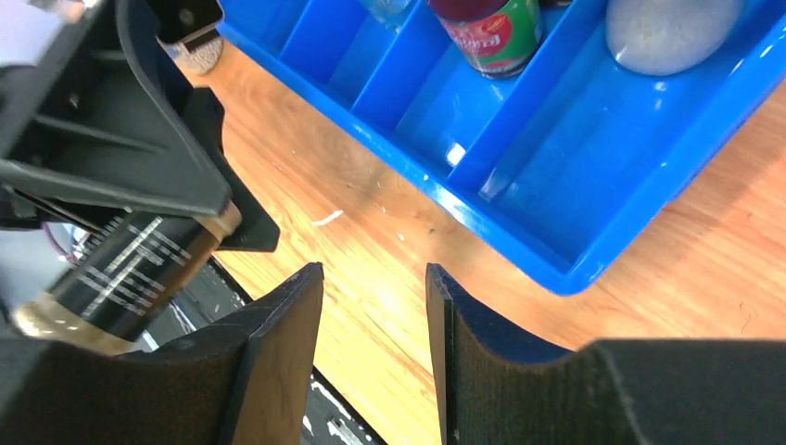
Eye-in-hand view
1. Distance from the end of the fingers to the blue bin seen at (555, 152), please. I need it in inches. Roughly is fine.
7
